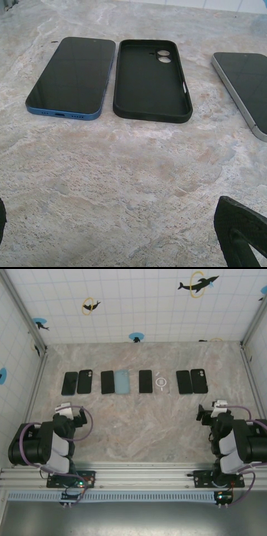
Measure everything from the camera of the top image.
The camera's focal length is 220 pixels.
Check whether the empty matte black phone case @ (151, 79) lies right of the TCP.
(A) No
(B) Yes
(B) Yes
Check whether the silver-edged phone @ (255, 91) lies right of the TCP.
(A) Yes
(B) No
(A) Yes
Moving forward 3 inches along where it's aimed, does the hand stay short of the empty matte black phone case @ (151, 79)?
(A) No
(B) Yes
(B) Yes
